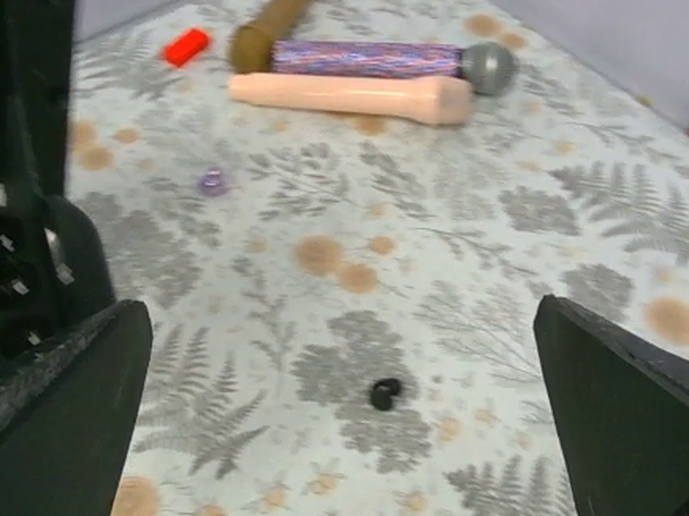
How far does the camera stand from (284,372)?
0.518m

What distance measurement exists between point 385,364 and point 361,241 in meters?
0.115

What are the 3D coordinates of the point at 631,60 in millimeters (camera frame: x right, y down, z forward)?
(292, -201, 686)

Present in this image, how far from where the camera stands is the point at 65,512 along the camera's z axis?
0.351 feet

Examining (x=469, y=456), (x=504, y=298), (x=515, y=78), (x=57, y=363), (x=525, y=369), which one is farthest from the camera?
(x=515, y=78)

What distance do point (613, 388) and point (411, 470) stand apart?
0.388 meters

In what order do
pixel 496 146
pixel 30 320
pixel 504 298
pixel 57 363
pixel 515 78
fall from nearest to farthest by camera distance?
pixel 57 363
pixel 30 320
pixel 504 298
pixel 496 146
pixel 515 78

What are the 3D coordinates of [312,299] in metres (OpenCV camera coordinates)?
(-0.025, 0.033, 0.553)

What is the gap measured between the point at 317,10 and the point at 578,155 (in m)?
0.339

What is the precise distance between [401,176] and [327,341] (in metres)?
0.180

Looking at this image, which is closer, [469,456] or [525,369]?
[469,456]

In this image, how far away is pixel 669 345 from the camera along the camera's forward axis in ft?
1.729

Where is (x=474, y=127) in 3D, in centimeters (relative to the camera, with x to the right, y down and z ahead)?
(12.6, -12.7, 66.2)

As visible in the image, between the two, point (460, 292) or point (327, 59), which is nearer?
point (460, 292)

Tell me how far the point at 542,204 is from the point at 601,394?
0.515 metres

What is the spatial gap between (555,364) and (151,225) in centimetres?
50.6

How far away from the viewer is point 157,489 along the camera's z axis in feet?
1.540

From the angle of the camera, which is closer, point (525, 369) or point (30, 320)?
point (30, 320)

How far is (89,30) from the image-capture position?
76.1cm

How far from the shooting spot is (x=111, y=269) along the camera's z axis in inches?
22.49

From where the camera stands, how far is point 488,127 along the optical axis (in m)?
0.662

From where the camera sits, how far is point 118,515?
0.460 meters

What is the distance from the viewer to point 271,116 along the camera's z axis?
671 millimetres
